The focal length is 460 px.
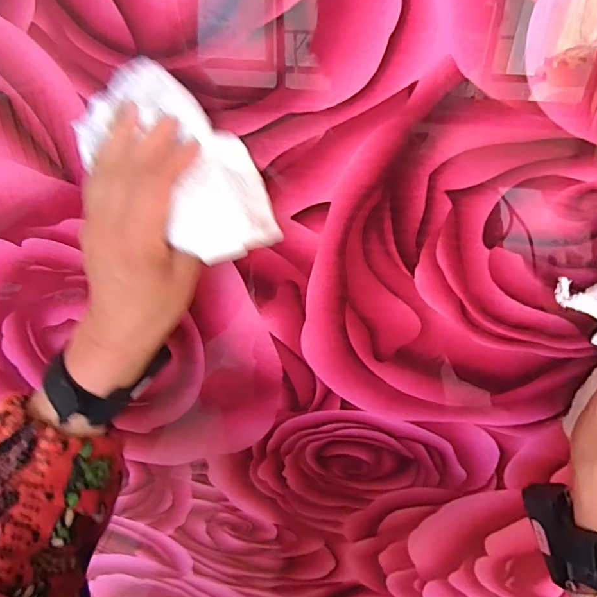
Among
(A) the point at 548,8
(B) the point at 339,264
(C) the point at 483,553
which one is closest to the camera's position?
(A) the point at 548,8

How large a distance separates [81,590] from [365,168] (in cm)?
38.3

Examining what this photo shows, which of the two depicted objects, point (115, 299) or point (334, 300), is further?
point (334, 300)

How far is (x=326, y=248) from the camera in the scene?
1.131ft

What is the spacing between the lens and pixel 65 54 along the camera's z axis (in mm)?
299

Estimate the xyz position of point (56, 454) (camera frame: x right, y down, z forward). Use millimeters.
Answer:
(-161, 103, 311)

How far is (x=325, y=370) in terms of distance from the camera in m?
0.419

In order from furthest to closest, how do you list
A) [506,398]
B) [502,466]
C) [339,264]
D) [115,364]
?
[502,466], [506,398], [339,264], [115,364]

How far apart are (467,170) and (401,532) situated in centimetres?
42.9

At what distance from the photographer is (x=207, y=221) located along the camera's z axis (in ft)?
0.948

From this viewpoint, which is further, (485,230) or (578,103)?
(485,230)

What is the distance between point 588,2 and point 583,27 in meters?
0.012

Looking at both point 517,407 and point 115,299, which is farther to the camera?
point 517,407

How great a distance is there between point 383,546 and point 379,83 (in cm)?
52.1

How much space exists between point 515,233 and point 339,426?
249mm

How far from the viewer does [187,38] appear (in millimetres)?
274

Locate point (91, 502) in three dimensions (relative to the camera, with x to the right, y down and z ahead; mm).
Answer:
(-146, 143, 333)

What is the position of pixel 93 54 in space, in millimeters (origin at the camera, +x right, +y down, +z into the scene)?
(-137, -162, 297)

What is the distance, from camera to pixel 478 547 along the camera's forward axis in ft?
1.765

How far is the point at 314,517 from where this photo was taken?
56.7cm

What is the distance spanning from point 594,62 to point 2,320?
521 mm

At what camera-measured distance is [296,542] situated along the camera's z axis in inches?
23.75

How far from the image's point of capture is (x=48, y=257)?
41.7 cm
